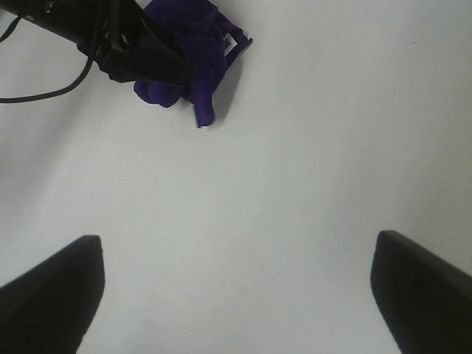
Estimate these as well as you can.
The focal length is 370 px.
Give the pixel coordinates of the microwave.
Can't see any microwave.
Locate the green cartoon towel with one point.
No green cartoon towel in view.
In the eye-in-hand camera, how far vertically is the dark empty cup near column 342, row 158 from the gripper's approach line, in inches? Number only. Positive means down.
Not in frame.
